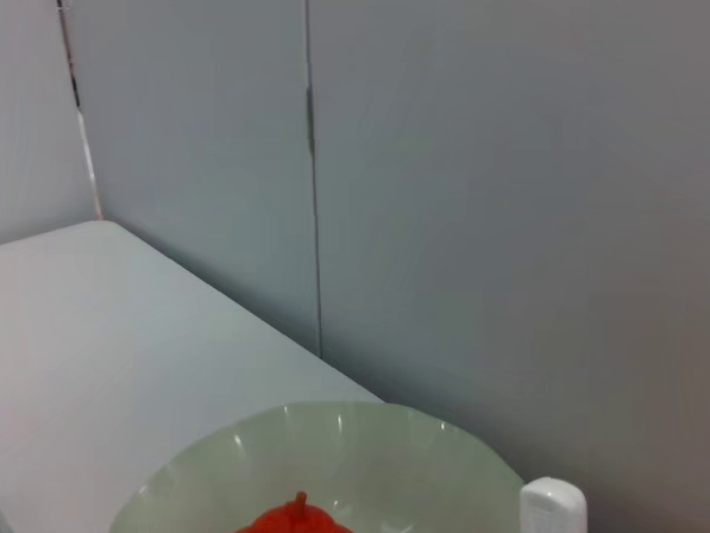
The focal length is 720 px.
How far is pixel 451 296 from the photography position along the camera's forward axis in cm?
46.7

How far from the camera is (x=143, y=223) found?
79.3 centimetres

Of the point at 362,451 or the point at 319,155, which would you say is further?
the point at 319,155

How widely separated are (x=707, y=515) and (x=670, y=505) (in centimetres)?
2.0

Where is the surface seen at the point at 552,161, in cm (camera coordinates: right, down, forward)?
(10.3, -5.5, 37.5)

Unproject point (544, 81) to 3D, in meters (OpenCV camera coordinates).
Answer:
(0.095, -0.093, 0.363)

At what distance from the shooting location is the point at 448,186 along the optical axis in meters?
0.43

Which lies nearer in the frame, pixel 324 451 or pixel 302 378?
pixel 324 451

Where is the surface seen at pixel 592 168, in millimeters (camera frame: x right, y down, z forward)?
(118, -49, 359)

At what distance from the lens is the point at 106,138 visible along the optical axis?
0.79m

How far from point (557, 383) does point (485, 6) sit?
0.706 ft

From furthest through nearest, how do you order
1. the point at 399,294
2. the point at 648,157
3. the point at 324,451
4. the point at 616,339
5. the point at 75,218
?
1. the point at 75,218
2. the point at 399,294
3. the point at 324,451
4. the point at 616,339
5. the point at 648,157

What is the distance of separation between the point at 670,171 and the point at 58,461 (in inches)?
16.10

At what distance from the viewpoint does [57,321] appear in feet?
2.10

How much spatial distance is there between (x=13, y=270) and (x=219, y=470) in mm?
431

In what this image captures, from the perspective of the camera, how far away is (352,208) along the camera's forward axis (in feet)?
1.68

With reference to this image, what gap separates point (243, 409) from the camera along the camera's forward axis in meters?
0.53

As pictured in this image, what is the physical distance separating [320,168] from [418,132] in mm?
107

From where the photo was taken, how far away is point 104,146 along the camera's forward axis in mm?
803

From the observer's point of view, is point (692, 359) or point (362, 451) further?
point (362, 451)

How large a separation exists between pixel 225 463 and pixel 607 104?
0.909ft

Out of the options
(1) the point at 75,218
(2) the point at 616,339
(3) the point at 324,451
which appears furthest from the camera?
(1) the point at 75,218

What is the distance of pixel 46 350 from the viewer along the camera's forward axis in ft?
1.97
